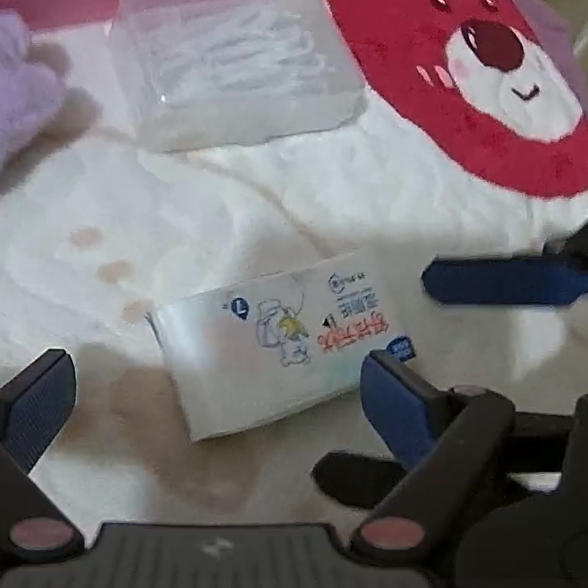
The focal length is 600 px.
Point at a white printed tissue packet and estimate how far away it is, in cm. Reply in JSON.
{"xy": [271, 347], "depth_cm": 17.2}
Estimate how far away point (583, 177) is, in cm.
28.8
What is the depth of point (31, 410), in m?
0.11
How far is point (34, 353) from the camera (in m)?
0.17
